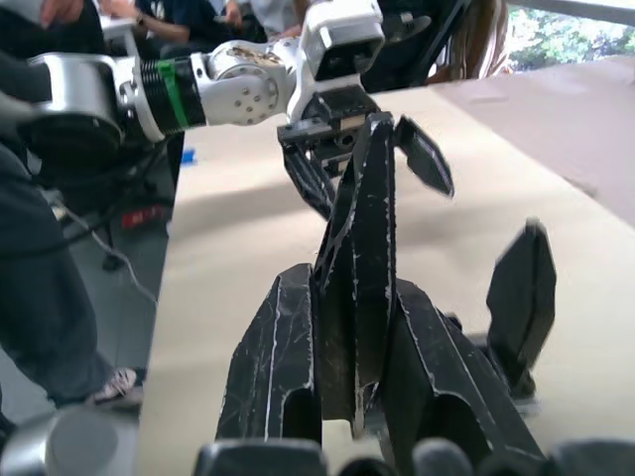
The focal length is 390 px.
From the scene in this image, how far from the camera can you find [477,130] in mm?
494

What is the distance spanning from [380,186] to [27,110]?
29.8 cm

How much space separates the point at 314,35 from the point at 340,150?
8.0 centimetres

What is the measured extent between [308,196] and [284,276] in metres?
0.186

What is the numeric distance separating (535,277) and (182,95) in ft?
0.924

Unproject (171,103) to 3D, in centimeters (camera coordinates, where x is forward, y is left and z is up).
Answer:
(30.7, 11.7, 10.6)

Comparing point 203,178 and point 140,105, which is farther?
point 203,178

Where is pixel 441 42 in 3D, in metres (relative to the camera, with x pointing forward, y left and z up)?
(1.020, -0.324, 0.516)

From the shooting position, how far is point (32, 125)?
0.270 m

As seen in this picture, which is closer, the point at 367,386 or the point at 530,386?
the point at 367,386

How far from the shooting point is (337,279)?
0.075 metres

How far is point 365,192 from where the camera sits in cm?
7.6

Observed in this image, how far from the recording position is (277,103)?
13.21 inches

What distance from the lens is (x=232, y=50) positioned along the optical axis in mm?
324

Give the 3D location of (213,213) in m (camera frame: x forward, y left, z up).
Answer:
(0.395, 0.106, 0.024)

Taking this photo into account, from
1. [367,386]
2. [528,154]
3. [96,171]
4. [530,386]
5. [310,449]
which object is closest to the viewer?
[310,449]

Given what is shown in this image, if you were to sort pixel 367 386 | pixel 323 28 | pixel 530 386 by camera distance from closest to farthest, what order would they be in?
pixel 367 386 < pixel 530 386 < pixel 323 28

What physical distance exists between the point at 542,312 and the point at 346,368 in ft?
0.357

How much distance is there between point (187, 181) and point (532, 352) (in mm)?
393

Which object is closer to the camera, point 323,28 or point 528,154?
point 323,28

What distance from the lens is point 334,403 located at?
0.261 feet

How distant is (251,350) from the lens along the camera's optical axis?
0.064 metres

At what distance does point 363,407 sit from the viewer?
81 mm
